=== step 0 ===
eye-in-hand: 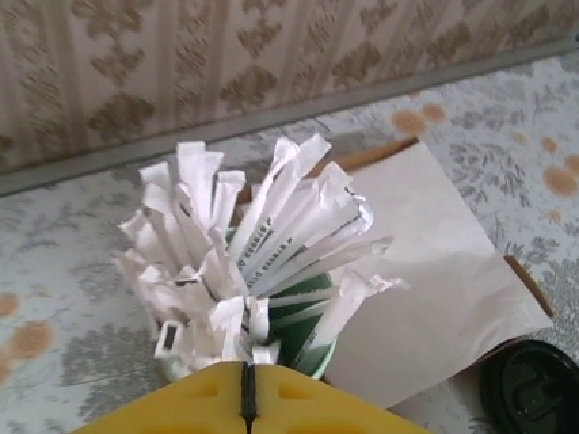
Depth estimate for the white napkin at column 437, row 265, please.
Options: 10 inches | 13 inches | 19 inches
19 inches
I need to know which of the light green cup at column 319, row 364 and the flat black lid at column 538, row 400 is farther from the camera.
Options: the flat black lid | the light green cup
the flat black lid
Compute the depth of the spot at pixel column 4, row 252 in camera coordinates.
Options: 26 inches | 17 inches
17 inches
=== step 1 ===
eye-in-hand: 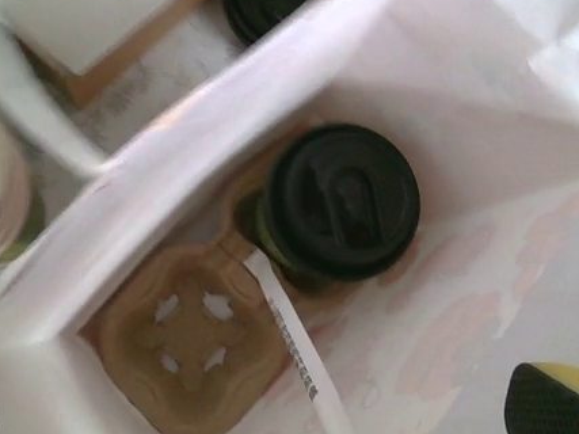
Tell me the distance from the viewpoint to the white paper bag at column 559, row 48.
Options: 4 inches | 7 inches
7 inches
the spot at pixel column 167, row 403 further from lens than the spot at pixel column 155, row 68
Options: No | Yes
No
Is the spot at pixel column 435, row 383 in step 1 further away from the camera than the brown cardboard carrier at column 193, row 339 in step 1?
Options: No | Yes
No
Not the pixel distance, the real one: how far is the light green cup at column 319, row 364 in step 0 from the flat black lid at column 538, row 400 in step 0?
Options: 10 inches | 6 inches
10 inches
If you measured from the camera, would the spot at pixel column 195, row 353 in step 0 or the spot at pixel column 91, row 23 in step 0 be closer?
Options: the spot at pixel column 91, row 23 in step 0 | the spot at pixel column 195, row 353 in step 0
the spot at pixel column 195, row 353 in step 0
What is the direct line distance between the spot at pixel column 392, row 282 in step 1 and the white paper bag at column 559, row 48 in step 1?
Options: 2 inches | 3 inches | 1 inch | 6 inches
6 inches
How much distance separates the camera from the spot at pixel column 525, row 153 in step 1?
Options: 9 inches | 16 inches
9 inches
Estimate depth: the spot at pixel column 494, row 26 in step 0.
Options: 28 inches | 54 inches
28 inches
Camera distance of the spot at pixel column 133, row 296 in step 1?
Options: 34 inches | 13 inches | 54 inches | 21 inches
13 inches
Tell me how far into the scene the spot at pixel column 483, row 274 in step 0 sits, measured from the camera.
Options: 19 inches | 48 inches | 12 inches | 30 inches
19 inches
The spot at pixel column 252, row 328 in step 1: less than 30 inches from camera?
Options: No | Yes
Yes
